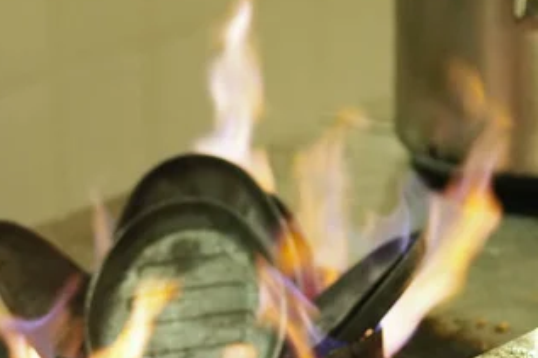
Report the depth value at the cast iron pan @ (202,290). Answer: Approximately 2.332 meters
